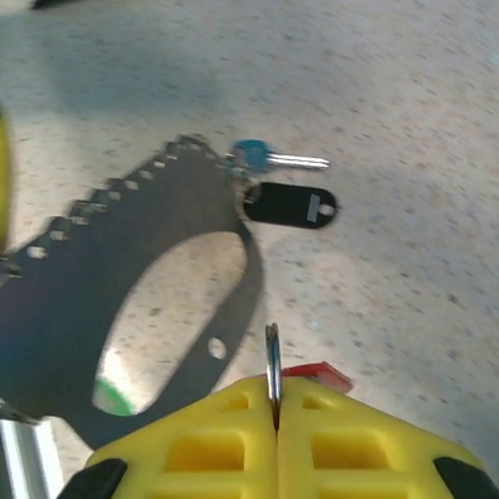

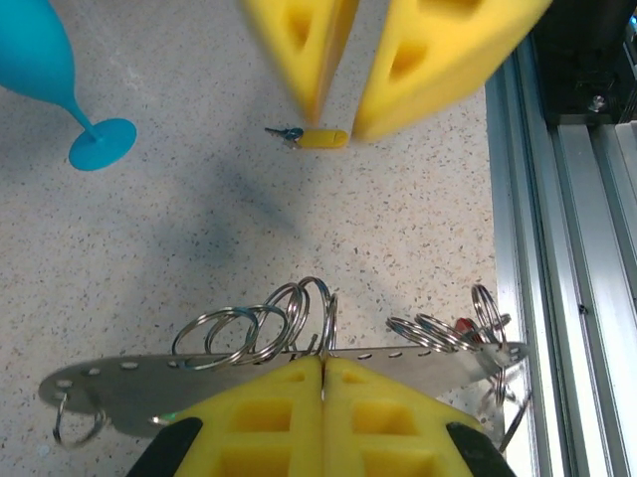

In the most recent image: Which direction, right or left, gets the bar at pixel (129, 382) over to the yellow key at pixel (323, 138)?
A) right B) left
A) right
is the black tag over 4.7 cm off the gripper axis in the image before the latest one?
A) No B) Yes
A) No
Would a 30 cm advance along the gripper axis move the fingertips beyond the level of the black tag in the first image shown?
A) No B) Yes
B) Yes
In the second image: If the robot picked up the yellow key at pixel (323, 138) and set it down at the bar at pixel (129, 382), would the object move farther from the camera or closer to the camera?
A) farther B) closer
B) closer
